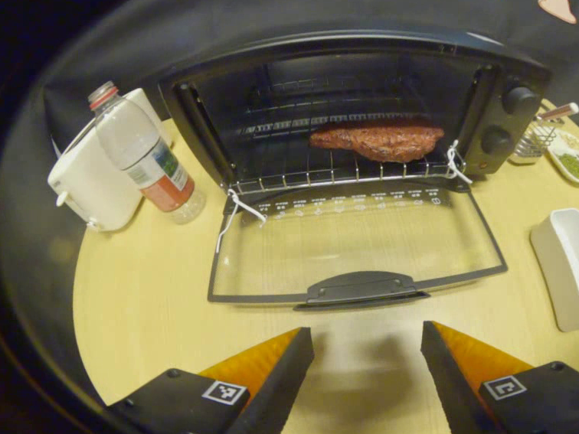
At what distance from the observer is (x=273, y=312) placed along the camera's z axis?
0.719 feet

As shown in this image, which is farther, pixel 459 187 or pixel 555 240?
pixel 459 187

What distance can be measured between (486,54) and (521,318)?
0.280 m

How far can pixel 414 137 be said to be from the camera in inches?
7.39

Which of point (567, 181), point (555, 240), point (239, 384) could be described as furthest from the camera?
point (567, 181)

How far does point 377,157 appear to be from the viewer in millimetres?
201

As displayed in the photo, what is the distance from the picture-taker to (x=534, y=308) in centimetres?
13.3

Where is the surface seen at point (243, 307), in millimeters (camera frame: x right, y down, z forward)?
(-51, 100, 230)

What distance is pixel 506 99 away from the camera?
0.126 metres

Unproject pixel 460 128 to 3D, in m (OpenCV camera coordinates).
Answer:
(0.156, -0.100, 0.178)

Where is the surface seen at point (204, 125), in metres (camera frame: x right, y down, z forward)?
(-0.087, -0.096, 0.211)

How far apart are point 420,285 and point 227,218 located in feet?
0.716

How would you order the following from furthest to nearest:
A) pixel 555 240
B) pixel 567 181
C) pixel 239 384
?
1. pixel 567 181
2. pixel 555 240
3. pixel 239 384

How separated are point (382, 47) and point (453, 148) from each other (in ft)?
0.441

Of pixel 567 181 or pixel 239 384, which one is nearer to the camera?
pixel 239 384

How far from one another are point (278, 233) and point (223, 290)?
0.306ft

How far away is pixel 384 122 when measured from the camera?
0.672 feet

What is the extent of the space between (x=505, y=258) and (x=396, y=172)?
0.159 m

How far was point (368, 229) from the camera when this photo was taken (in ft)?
0.791

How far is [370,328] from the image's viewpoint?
0.185 metres

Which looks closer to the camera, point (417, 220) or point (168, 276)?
point (417, 220)

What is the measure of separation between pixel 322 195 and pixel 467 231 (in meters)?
0.171

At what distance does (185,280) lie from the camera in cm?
26.7
